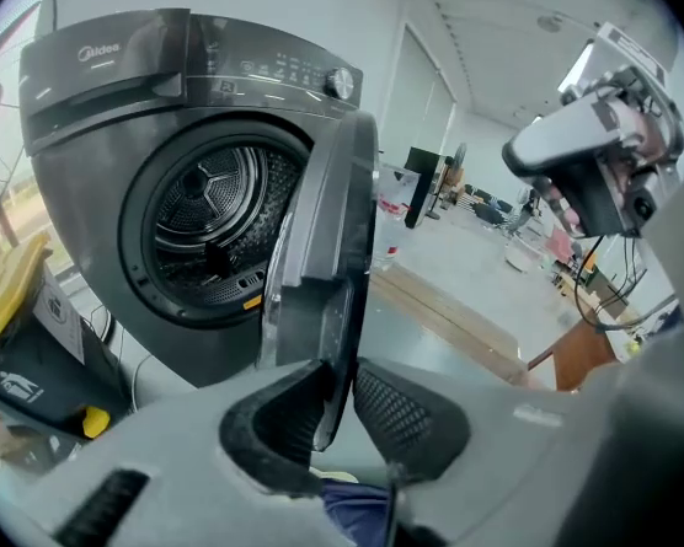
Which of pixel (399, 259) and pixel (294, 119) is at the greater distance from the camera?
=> pixel (399, 259)
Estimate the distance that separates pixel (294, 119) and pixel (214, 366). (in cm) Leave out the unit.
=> 67.6
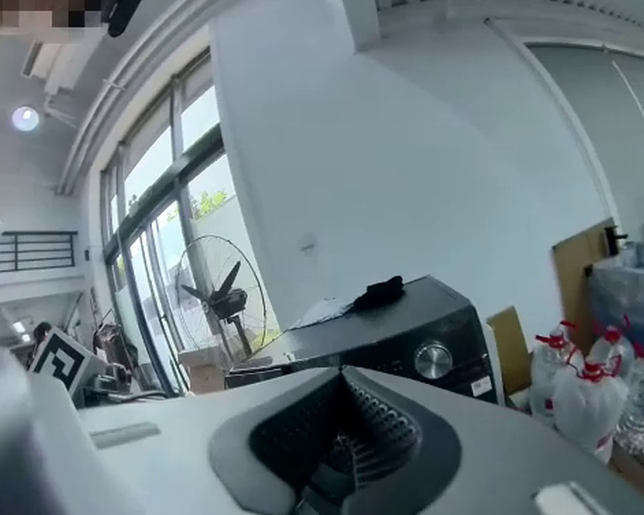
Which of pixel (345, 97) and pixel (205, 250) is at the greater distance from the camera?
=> pixel (205, 250)
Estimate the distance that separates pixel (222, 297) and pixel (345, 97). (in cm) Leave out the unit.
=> 143.5
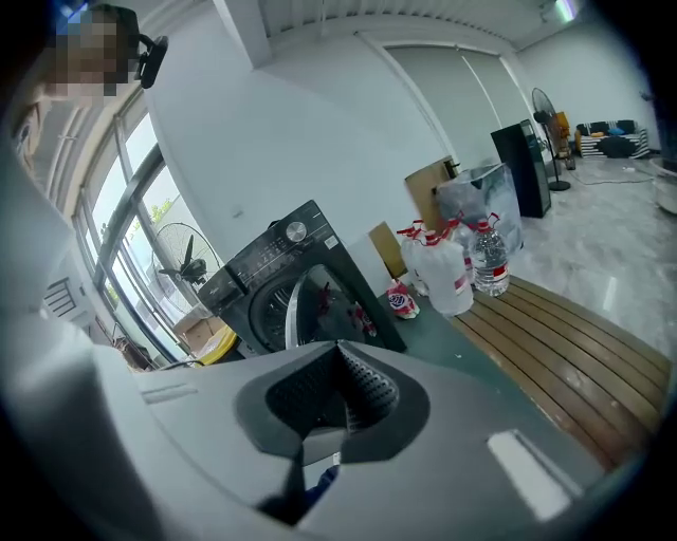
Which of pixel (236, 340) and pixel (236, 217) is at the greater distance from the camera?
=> pixel (236, 217)
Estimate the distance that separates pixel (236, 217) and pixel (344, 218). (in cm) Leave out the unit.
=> 91.1
